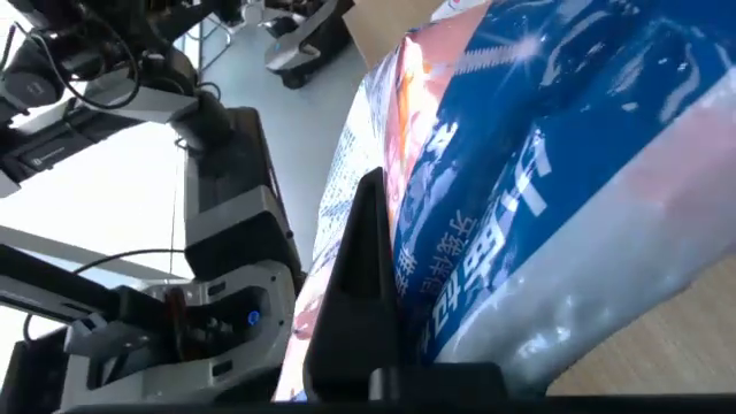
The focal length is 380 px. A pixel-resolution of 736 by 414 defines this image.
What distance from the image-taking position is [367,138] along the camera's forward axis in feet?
0.398

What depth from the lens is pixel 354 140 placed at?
0.133 meters

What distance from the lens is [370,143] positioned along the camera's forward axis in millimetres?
119

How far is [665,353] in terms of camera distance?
0.307 metres
